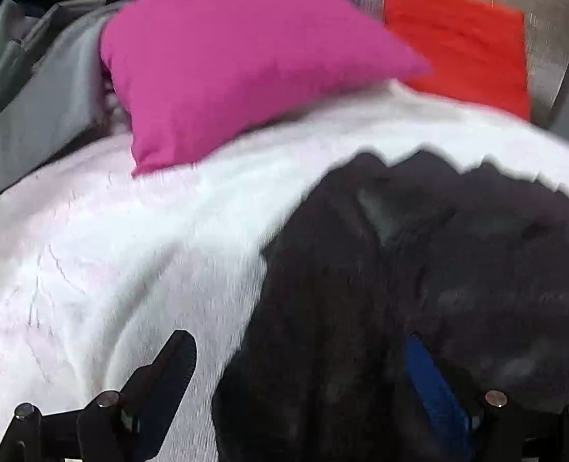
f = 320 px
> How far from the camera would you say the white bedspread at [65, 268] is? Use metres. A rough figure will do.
roughly 0.22 m
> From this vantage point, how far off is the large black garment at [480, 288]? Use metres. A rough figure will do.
roughly 0.15 m
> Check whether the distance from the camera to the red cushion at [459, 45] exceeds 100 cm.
no
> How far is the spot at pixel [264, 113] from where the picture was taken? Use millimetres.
roughly 336 mm
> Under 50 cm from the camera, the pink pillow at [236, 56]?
yes
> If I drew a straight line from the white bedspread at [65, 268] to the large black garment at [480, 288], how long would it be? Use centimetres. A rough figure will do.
roughly 30 cm
